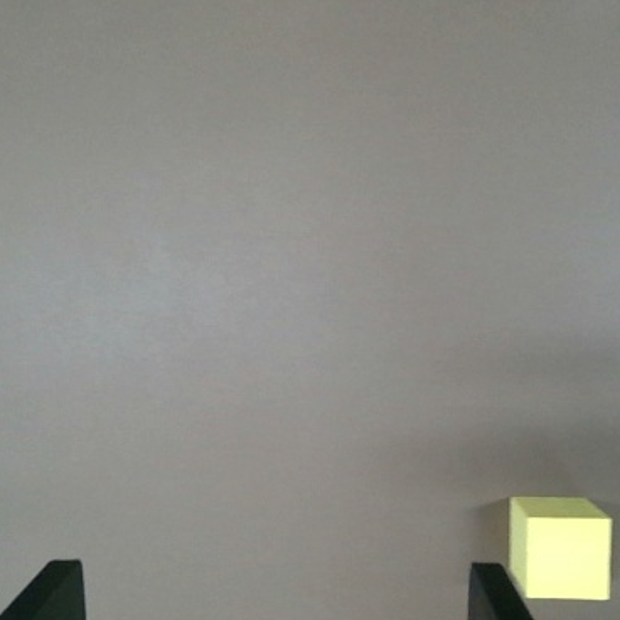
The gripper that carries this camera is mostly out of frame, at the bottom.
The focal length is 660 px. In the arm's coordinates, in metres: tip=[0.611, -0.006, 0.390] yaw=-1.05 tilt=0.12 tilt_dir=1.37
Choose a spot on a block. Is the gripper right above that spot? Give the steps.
Block: at (560, 536)
Spot straight below the gripper: (348, 422)
Offset right in the picture: about 0.160 m
Offset up in the picture: about -0.081 m
Picture right, in the arm's axes = (cos(yaw), sin(yaw)) = (cos(-1.05), sin(-1.05)) = (0.498, -0.867)
Picture up, in the arm's axes = (-sin(yaw), cos(yaw)) = (0.867, 0.498)
Move = offset right * picture right + offset up * picture up = 0.160 * (0.498, -0.867) + (-0.081) * (0.867, 0.498) = (0.009, -0.179) m
Goal = tip + move = (0.611, -0.006) + (0.009, -0.179) = (0.620, -0.185) m
Length of the move = sqrt(0.009^2 + (-0.179)^2) = 0.179 m
Lined up (within 0.02 m)? 0.179 >= 0.02, so no
